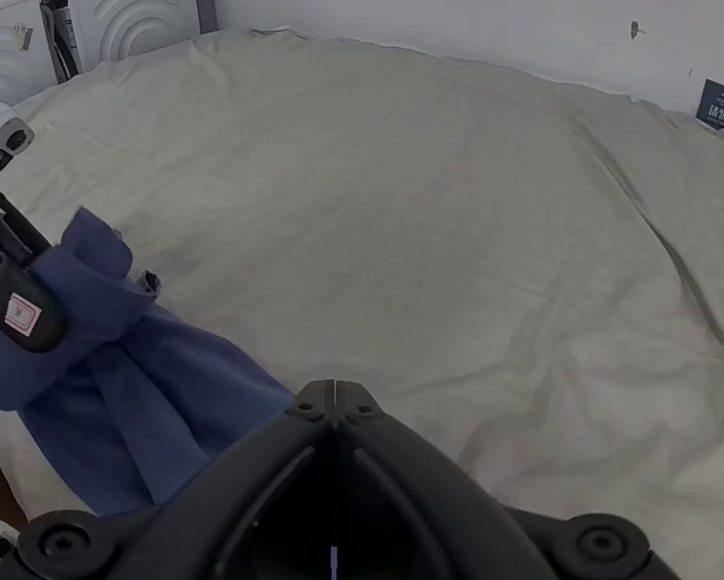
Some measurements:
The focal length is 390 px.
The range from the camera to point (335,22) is 42.7 in.
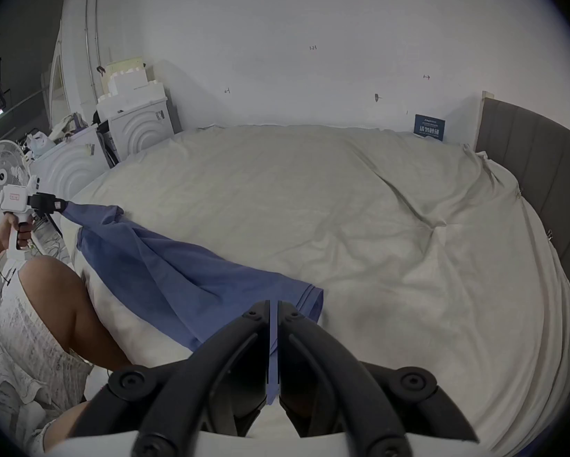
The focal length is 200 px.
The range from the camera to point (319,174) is 19.3 in.
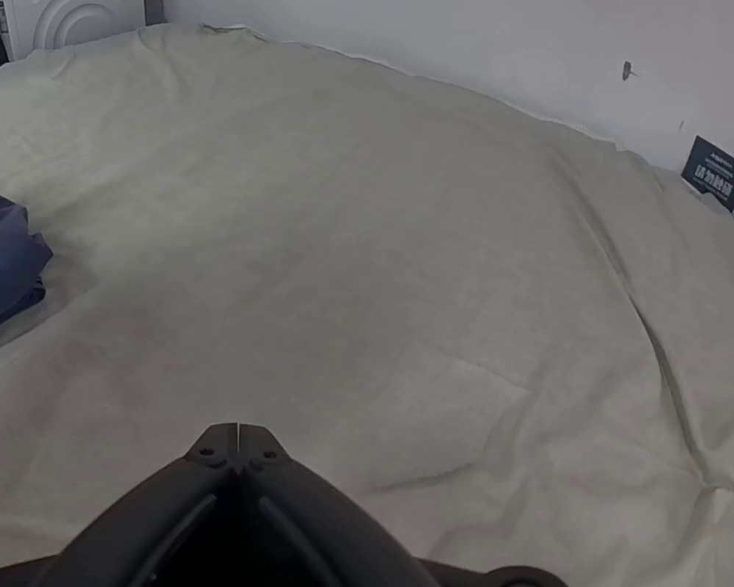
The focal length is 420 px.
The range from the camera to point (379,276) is 14.7 in.
